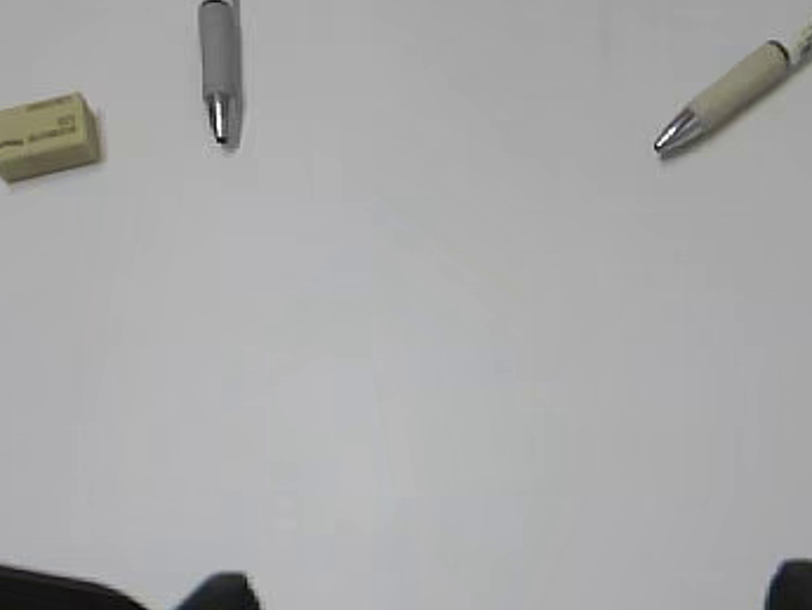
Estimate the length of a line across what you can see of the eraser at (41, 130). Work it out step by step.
Real size ≈ 2.3 cm
Edge pixels: (35, 104), (51, 171)
Size in pixels = √((51 − 35)² + (171 − 104)²) = 69 px
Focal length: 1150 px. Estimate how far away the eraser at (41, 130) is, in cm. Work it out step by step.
Depth = focal length × real size ÷ size in pixels = 1150 × 2.3 ÷ 69 = 38.3 cm
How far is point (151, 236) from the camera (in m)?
0.375
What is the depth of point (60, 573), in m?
0.334
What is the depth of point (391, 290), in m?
0.363
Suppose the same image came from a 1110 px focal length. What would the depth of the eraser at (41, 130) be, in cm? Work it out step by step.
Depth = focal length × real size ÷ size in pixels = 1110 × 2.3 ÷ 69 = 37.0 cm
